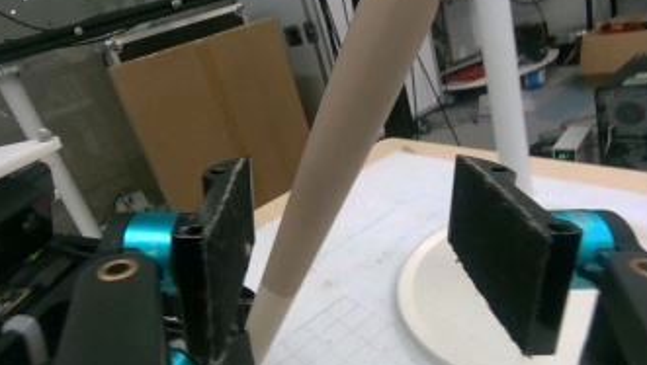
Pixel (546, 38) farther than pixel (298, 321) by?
258 cm.
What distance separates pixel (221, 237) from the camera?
8 cm.
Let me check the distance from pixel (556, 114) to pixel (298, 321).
226 cm.
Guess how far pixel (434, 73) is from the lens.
244 cm.
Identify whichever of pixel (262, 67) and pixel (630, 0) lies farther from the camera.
Pixel (630, 0).
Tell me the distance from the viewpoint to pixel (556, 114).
222 cm.
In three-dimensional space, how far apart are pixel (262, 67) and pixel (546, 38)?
219 cm.
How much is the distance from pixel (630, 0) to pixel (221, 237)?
355 cm.
